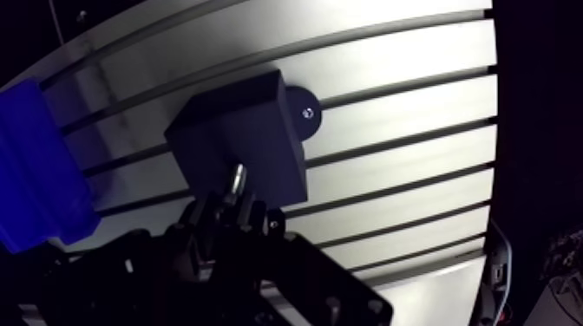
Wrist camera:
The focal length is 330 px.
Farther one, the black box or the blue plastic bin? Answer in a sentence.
My answer is the blue plastic bin.
